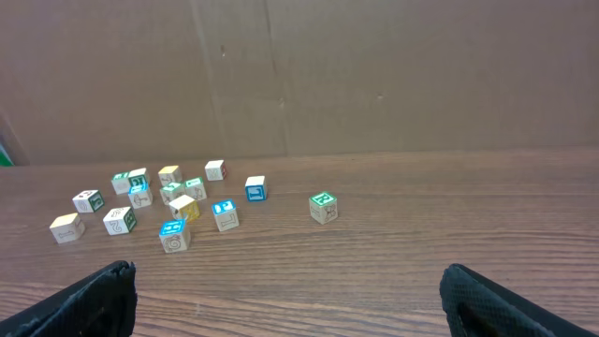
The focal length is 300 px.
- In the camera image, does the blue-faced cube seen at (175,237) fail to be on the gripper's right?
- Yes
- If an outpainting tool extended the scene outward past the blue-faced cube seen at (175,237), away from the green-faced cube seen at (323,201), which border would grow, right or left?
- Left
